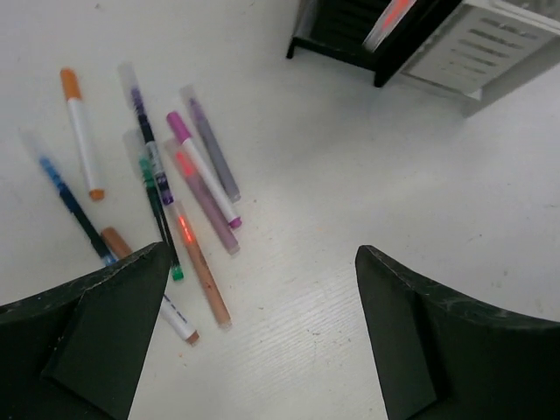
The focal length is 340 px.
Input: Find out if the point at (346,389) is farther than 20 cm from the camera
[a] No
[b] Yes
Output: b
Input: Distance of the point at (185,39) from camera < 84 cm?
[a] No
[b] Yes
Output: b
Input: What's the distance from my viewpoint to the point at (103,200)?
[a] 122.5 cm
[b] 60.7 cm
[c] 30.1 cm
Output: c
